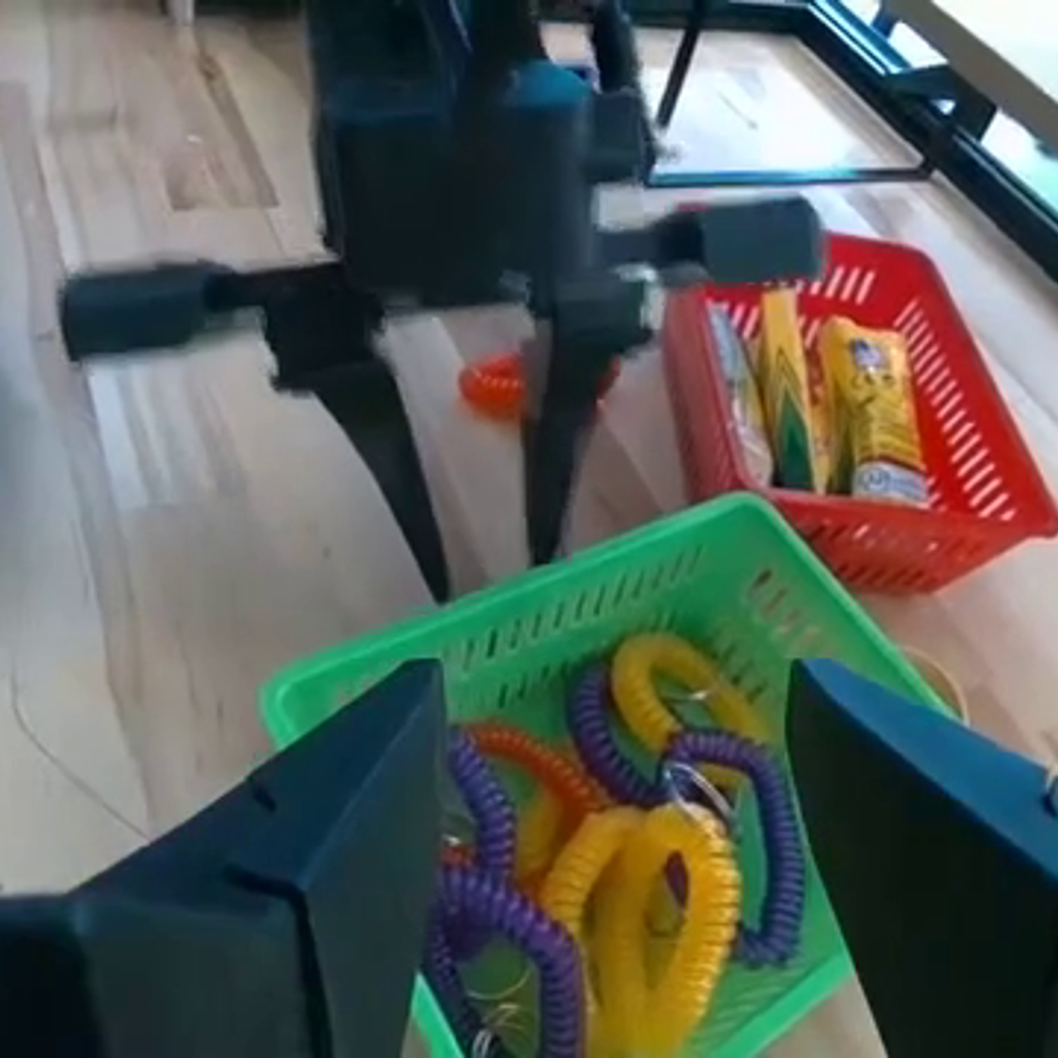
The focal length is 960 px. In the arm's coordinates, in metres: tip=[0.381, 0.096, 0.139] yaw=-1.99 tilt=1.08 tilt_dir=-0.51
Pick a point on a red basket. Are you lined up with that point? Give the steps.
Red basket: pixel (894, 548)
Going straight down, the gripper lands at: (486, 1011)
Gap right in the image ≈ 0.127 m
Gap up in the image ≈ 0.142 m
Image right, in the arm's axes = (cos(yaw), sin(yaw)) = (cos(-1.99), sin(-1.99)) = (-0.407, -0.913)
Image up, in the arm's axes = (-sin(yaw), cos(yaw)) = (0.913, -0.407)
Move = gap right × image right + gap up × image up = 0.127 × (-0.407, -0.913) + 0.142 × (0.913, -0.407) = (0.078, -0.174) m
Goal = tip + move = (0.381, 0.096) + (0.078, -0.174) = (0.459, -0.078) m
Length of the move = √(0.078² + (-0.174)²) = 0.191 m
Lined up (within 0.02 m)? 0.191 ≥ 0.02, so no
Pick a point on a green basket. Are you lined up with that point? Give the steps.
Green basket: pixel (712, 574)
Going straight down, the gripper lands at: (486, 1011)
Gap right in the image ≈ 0.060 m
Gap up in the image ≈ 0.118 m
Image right, in the arm's axes = (cos(yaw), sin(yaw)) = (cos(-1.99), sin(-1.99)) = (-0.407, -0.913)
Image up, in the arm's axes = (-sin(yaw), cos(yaw)) = (0.913, -0.407)
Move = gap right × image right + gap up × image up = 0.060 × (-0.407, -0.913) + 0.118 × (0.913, -0.407) = (0.083, -0.103) m
Goal = tip + move = (0.381, 0.096) + (0.083, -0.103) = (0.464, -0.007) m
Length of the move = √(0.083² + (-0.103)²) = 0.132 m
Lined up (within 0.02 m)? 0.132 ≥ 0.02, so no
